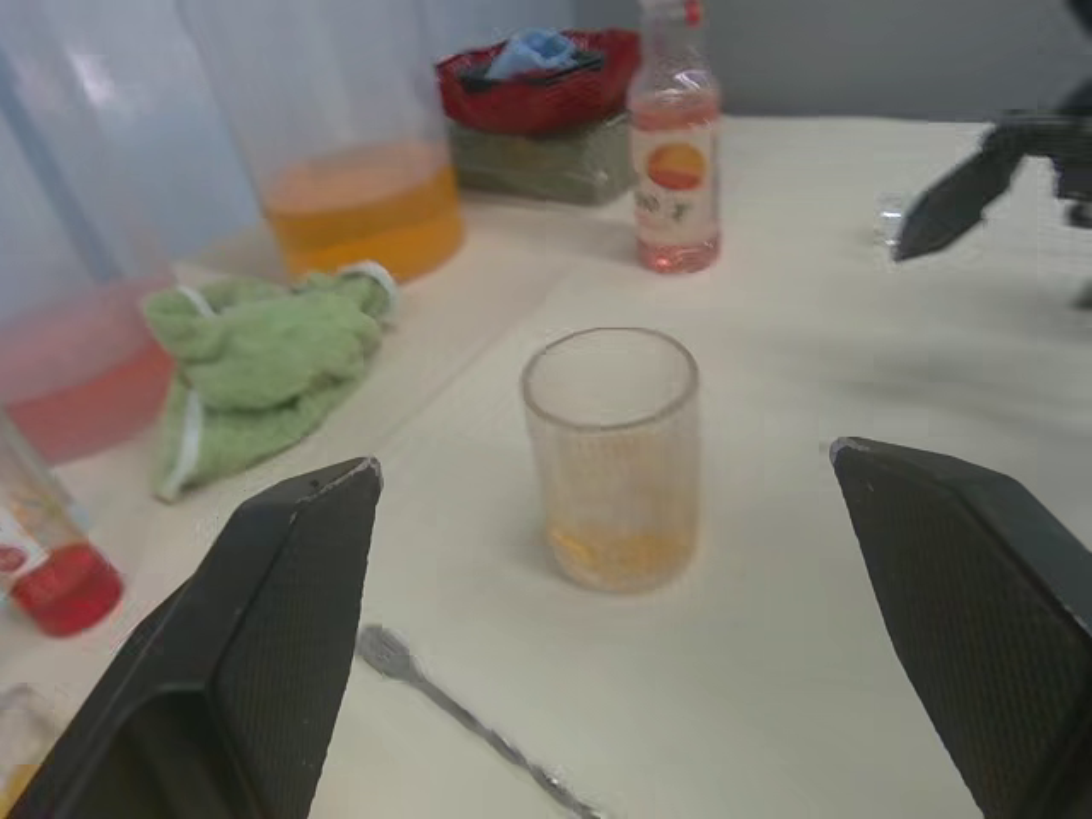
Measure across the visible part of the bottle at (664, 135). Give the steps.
Actual size ≈ 5.6 cm
Opposite edges: (634, 136), (717, 135)
Size in pixels = √((717 - 634)² + (136 - 135)²) = 83 px
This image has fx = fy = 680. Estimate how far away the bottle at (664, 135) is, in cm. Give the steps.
Depth = focal length × actual size / size in pixels = 680 × 5.6 / 83 = 45.9 cm
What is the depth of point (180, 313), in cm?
41.9
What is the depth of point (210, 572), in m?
0.067
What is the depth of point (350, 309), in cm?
44.4
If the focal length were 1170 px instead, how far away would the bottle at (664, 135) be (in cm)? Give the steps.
Depth = focal length × actual size / size in pixels = 1170 × 5.6 / 83 = 78.9 cm
